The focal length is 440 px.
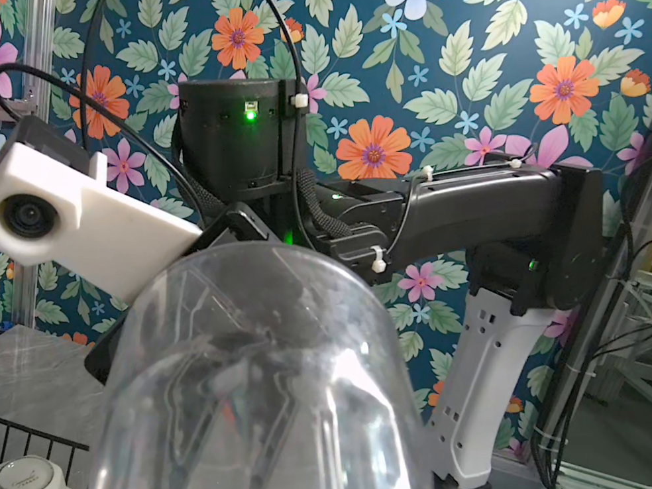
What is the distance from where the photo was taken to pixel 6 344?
29.21 inches

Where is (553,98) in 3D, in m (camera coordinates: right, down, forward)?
(0.333, -0.207, 0.774)

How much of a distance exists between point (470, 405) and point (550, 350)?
42.1 cm

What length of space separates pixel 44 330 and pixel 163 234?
883 millimetres

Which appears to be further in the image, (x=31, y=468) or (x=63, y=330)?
(x=63, y=330)

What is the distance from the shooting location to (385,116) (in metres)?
0.780

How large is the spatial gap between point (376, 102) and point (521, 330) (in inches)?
17.45

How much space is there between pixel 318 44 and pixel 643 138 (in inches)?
19.97

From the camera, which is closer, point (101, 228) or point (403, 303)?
point (101, 228)

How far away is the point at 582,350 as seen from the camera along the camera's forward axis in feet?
2.631

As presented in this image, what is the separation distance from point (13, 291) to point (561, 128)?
1022mm

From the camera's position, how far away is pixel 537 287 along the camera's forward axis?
0.440 meters

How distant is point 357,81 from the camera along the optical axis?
0.767 metres

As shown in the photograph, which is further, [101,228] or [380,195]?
[380,195]

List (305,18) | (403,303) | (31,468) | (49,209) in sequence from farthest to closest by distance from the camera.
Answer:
1. (403,303)
2. (305,18)
3. (31,468)
4. (49,209)

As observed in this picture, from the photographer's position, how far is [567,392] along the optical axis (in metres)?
0.814

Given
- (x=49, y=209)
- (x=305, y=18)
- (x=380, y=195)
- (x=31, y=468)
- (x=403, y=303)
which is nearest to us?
(x=49, y=209)

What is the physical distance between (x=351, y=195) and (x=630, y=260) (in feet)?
2.069

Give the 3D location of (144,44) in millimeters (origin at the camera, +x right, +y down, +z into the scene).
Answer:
(-328, -336, 757)

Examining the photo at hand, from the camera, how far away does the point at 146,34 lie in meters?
0.754

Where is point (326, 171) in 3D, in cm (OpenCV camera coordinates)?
(-0.7, -11.8, 79.9)

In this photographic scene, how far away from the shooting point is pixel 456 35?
2.477ft

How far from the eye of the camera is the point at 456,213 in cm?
36.5
